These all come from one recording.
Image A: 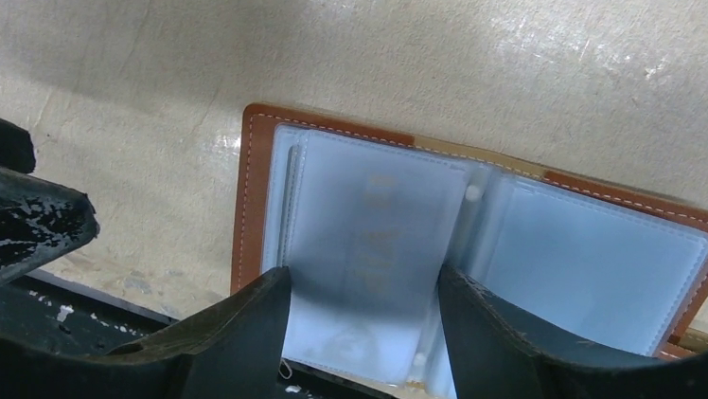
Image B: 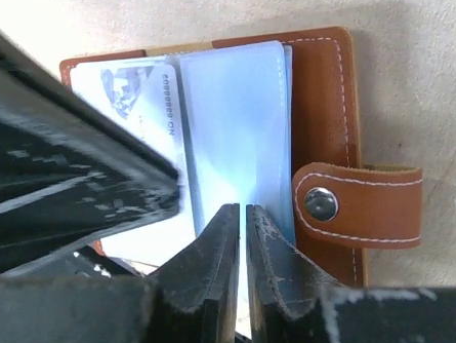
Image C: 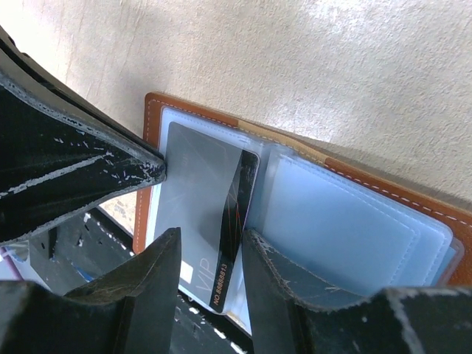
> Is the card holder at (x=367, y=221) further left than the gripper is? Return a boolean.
False
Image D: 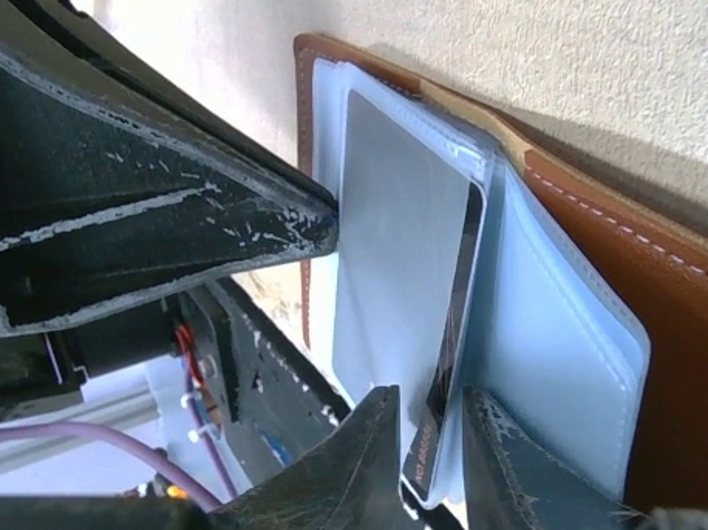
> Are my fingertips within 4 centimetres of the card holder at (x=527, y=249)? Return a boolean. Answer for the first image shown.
False
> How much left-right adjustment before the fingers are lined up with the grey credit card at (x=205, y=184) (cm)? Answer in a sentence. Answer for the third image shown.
Lining my fingers up with the grey credit card at (x=205, y=184) takes a sideways move of 0.2 centimetres to the left.
